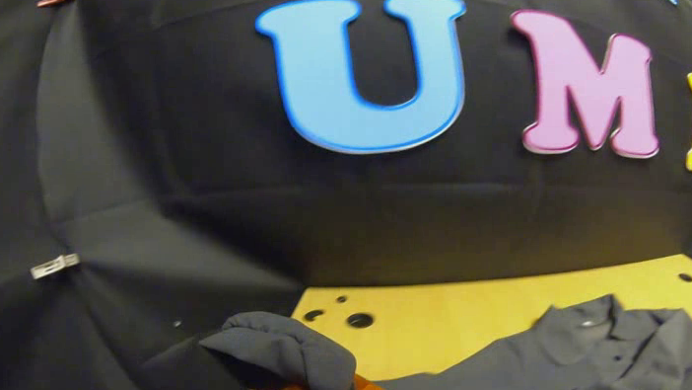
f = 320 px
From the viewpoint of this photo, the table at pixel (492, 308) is 50.8 cm away.
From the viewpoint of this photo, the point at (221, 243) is 60.0 cm away.
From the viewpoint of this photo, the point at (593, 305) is 40.9 cm away.
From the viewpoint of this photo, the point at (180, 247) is 56.9 cm away.
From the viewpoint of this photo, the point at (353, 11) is 43.0 cm away.
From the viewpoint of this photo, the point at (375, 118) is 48.3 cm away.
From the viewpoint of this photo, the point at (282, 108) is 48.7 cm away.
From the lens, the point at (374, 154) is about 50.7 cm away.
